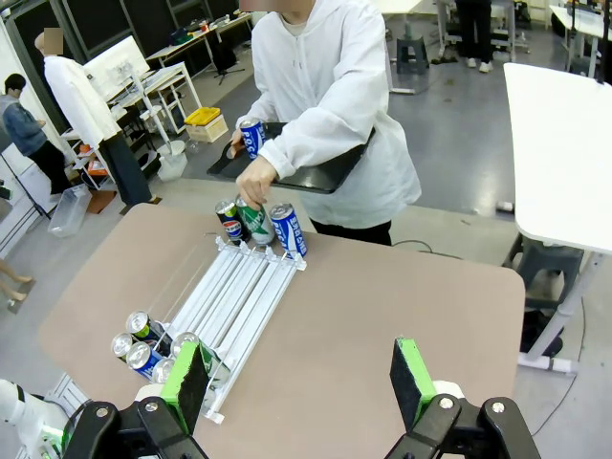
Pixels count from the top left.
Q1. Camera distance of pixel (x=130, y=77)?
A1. Around 2.59 meters

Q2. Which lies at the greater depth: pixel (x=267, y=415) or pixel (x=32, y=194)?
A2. Pixel (x=32, y=194)

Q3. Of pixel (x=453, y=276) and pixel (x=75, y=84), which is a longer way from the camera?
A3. Pixel (x=75, y=84)

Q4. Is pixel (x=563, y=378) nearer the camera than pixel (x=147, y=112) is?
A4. Yes

